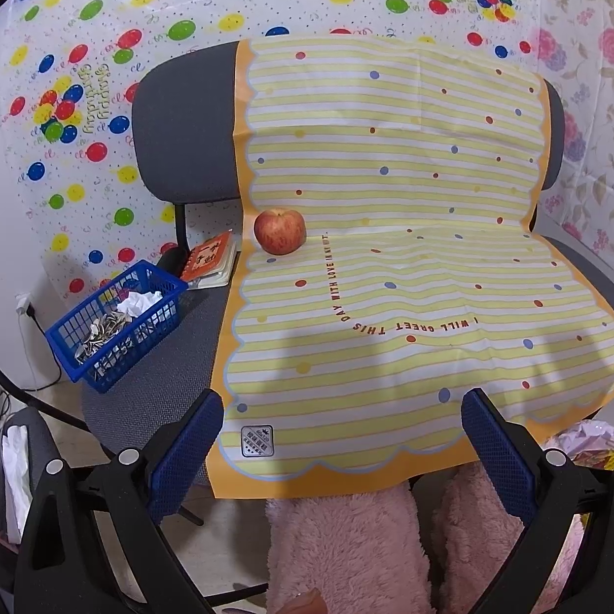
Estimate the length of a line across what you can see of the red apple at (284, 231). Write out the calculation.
Actual size: about 7.8 cm
Endpoints: (254, 231), (306, 231)
Size in pixels = 306 - 254 = 52 px
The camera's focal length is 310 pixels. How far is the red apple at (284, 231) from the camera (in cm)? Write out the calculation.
Depth = focal length * actual size / size in pixels = 310 * 7.8 / 52 = 46.5 cm
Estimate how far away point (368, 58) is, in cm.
34.9
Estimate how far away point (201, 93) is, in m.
0.347
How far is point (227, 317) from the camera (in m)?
0.356
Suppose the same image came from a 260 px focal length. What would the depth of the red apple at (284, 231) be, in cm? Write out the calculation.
Depth = focal length * actual size / size in pixels = 260 * 7.8 / 52 = 39.0 cm
